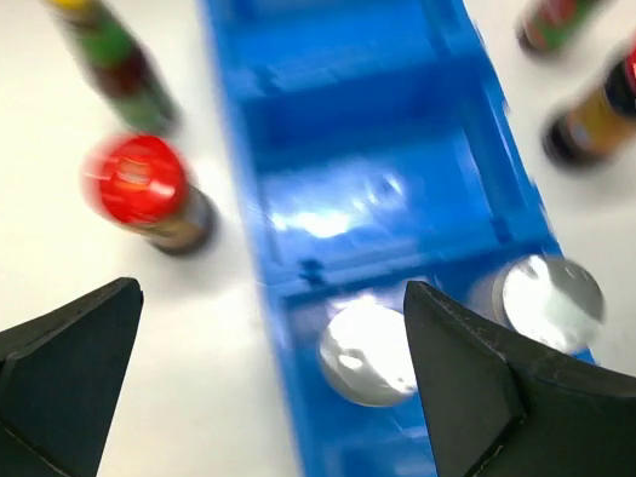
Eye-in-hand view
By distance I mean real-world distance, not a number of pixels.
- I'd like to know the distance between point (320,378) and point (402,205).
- Around 17.5 cm
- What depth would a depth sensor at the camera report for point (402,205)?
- Around 45.3 cm
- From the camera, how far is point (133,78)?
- Around 36.7 cm
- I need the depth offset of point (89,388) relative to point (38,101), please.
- Around -35.3 cm
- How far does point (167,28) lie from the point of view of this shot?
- Around 48.7 cm
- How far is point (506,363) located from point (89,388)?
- Around 9.4 cm
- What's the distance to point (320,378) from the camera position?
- Around 41.6 cm
